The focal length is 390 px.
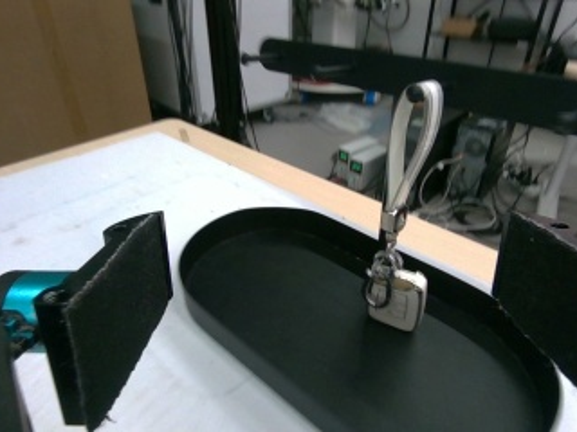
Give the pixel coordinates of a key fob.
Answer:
(395,299)

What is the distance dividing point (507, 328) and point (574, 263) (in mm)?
246

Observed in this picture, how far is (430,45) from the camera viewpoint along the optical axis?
2855 millimetres

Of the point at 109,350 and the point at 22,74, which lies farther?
the point at 22,74

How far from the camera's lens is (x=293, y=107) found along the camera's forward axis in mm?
2880

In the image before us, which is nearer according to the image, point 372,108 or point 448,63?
point 448,63

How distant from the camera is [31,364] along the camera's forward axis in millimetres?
280

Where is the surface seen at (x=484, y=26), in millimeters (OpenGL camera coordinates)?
(1255, 1221, -2489)

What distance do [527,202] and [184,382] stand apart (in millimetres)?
1841

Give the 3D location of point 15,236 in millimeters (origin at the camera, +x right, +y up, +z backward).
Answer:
(-288, -22, -412)

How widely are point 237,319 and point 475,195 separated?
1.590m

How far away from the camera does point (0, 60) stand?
1.570 m

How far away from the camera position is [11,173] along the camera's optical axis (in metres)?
0.562

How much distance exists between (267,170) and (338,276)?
0.860 ft

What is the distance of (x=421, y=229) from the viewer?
1.480 ft

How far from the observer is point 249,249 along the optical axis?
0.388 m

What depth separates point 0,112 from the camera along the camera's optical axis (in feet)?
5.398

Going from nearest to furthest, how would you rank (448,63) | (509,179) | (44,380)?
(448,63) < (44,380) < (509,179)
